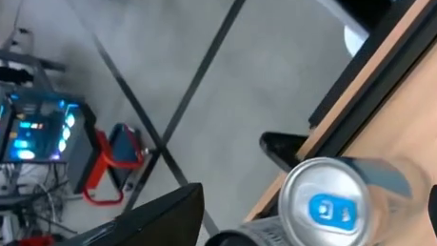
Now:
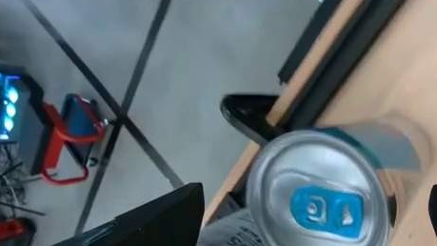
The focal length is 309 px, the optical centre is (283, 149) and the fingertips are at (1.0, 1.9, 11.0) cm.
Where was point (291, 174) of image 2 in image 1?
[310, 186]
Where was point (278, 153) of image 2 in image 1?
[302, 171]
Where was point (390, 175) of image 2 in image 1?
[375, 190]
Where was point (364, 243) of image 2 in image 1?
[356, 234]
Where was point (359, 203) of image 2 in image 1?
[354, 206]
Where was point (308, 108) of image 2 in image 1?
[331, 148]
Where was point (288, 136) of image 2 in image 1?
[310, 161]
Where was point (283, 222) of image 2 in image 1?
[302, 220]
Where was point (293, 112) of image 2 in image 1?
[318, 150]
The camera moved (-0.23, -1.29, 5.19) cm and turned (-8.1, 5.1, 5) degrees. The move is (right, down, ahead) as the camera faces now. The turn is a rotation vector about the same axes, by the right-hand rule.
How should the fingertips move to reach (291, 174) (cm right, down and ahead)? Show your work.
Match in image 1: (310, 186)
Lens distortion: small
With the camera's turn undone = (310, 186) rotated by (8.1, -5.1, -5) degrees = (284, 141)
Shift in y = 141 - 174 = -33 px
Pixels from centre = 141 - 149 = -8 px
Depth = (focal length · move down - pixels from centre · move ahead) / shift = (309 · (-1.29) - (-8) · 5.19) / (-33) = (-398.61 - (-41.52)) / (-33) = -357.09 / (-33) = 10.8 cm
Right of the camera = (x - centre x) · depth / focal length = (291 - 283) · 10.8 / 309 = 0.3 cm
Down from the camera = (y - centre y) · depth / focal length = (174 - 149) · 10.8 / 309 = 0.9 cm
From the fingertips = (right, down, depth) - fingertips = (0.3, 0.9, 10.8) - (1.0, 1.9, 11.0) = (-0.7, -1.0, -0.2) cm
Is that point where the fingertips would close? maybe
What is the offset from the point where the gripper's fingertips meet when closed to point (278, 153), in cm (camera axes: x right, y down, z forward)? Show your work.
Match in image 1: (302, 171)
Lens distortion: small
With the camera's turn undone = (302, 171) rotated by (8.1, -5.1, -5) degrees = (274, 127)
Shift in y = 127 - 153 = -26 px
Pixels from centre = 127 - 149 = -22 px
Depth = (focal length · move down - pixels from centre · move ahead) / shift = (309 · (-1.29) - (-22) · 5.19) / (-26) = (-398.61 - (-114.18)) / (-26) = -284.43 / (-26) = 10.9 cm
Right of the camera = (x - centre x) · depth / focal length = (278 - 283) · 10.9 / 309 = -0.2 cm
Down from the camera = (y - centre y) · depth / focal length = (153 - 149) · 10.9 / 309 = 0.1 cm
From the fingertips = (right, down, depth) - fingertips = (-0.2, 0.1, 10.9) - (1.0, 1.9, 11.0) = (-1.2, -1.8, -0.1) cm
Is that point where the fingertips would close? maybe
